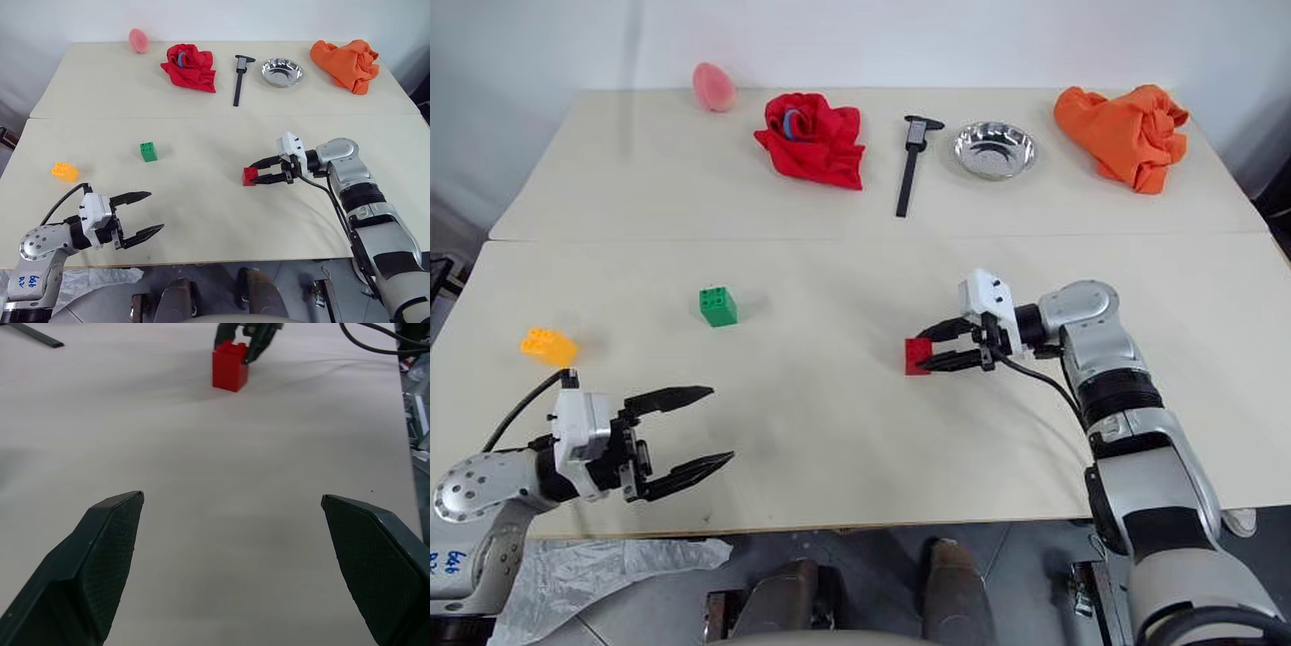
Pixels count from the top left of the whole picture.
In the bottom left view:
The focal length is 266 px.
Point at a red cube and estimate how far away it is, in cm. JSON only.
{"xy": [229, 368], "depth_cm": 27.6}
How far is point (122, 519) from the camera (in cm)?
7.9
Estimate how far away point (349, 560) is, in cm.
8.2
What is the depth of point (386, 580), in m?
0.065
